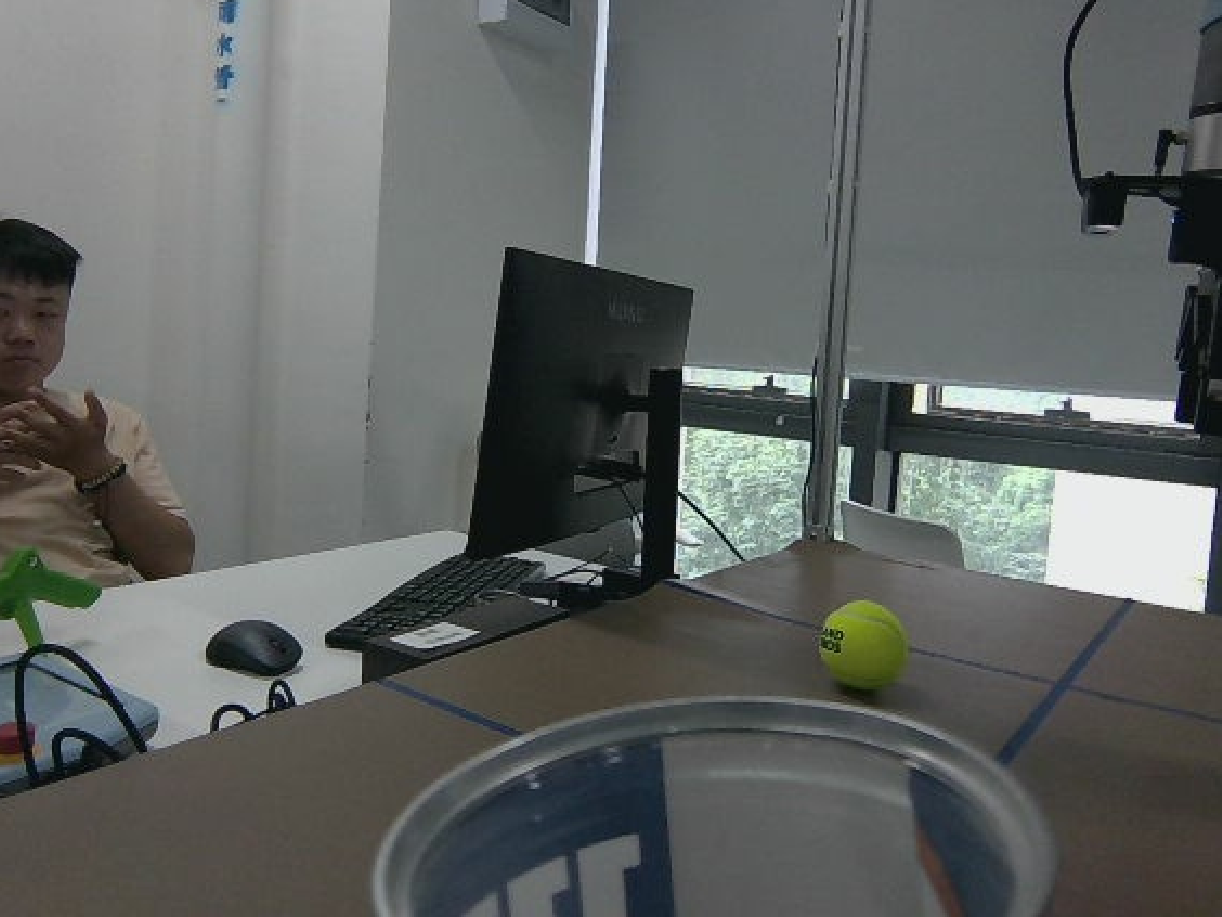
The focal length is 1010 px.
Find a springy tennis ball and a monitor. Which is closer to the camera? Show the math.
Springy tennis ball: at (861, 634), depth ≈ 78.2 cm
Monitor: at (583, 406), depth ≈ 115.4 cm
Compare the depths: 78.2 < 115.4
Closer: springy tennis ball
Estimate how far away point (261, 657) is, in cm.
102.5
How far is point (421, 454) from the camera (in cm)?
249.5
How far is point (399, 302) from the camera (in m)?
2.399
